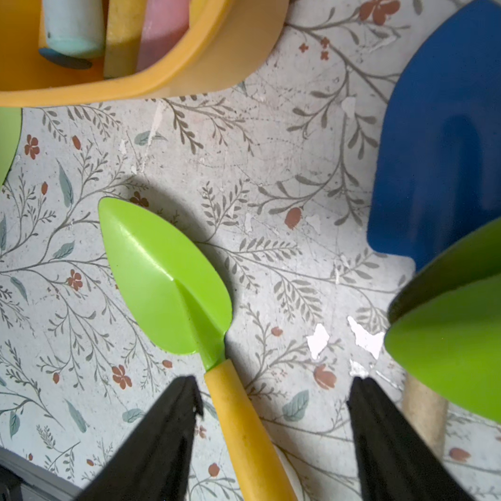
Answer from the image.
### To get the tool pointing straight at the dark-blue pointed shovel blade, which way do I go and by how much? Roughly is fine.
right by 3 inches / up by 2 inches

### Should the TCP slide left or right to align with the pink handle?
left

### How far ahead of the fingertips is the bright-green pointed plastic shovel, measured along the gripper's pointing direction? Roughly is fine.
about 4 inches

